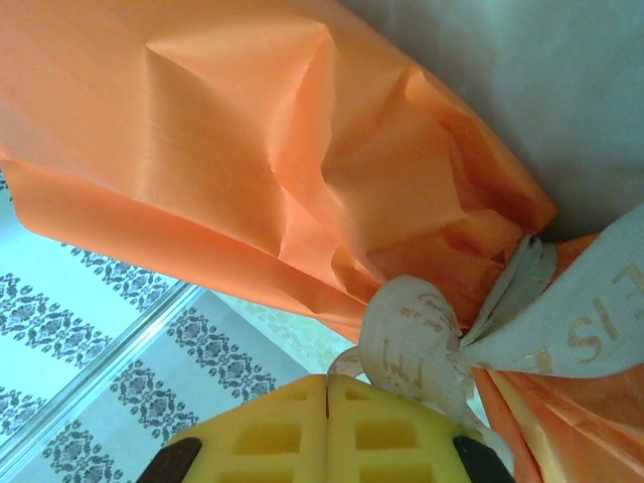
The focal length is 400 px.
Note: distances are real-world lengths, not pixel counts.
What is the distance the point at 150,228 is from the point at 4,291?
51.2 cm

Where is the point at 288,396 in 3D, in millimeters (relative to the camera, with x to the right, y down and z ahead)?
(-7, 30, 79)

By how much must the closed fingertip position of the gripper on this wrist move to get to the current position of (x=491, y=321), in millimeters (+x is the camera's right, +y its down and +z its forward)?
(41, -17, 3)

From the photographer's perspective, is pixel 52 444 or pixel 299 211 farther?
pixel 52 444

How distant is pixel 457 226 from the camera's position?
85 mm

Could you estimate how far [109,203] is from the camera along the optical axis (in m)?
0.137

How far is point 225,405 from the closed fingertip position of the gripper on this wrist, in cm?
66.8

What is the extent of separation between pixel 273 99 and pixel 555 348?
0.257 ft

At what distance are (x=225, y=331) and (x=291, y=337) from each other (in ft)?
0.983

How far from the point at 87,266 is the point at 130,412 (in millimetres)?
283

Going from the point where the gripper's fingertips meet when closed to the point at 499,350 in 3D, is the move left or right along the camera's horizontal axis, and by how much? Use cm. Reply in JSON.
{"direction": "right", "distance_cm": 3.8}

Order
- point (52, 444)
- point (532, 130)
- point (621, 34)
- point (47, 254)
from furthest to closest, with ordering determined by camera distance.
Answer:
point (52, 444) > point (47, 254) > point (532, 130) > point (621, 34)

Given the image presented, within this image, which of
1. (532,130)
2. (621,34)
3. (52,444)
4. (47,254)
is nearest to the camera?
(621,34)

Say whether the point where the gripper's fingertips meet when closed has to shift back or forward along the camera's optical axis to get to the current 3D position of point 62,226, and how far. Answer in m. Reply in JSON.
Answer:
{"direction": "forward", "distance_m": 0.054}

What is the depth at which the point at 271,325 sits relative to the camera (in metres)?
0.535

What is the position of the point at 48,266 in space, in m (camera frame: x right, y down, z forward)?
(-0.371, 0.028, 0.532)

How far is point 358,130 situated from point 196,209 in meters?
0.046

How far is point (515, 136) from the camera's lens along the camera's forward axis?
0.097m

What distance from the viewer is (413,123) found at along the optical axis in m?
0.082

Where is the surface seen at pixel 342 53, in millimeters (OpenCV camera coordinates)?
(4, -35, 71)

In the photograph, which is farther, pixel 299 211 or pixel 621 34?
pixel 299 211

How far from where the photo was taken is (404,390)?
0.276ft

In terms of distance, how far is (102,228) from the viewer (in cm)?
14.0

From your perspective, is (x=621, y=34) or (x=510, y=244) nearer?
(x=621, y=34)

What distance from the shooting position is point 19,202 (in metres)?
0.154

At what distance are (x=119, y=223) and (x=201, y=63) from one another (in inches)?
3.15

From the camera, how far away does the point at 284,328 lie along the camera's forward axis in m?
0.492
